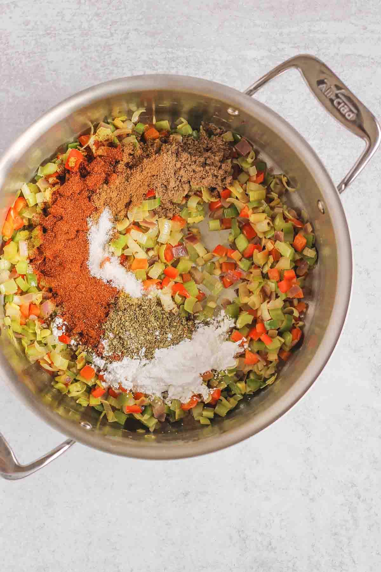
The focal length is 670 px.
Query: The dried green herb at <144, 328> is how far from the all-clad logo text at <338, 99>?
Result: 24 centimeters.
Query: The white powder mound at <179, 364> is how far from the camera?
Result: 56 centimeters.
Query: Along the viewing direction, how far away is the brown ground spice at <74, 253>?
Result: 55 centimeters.
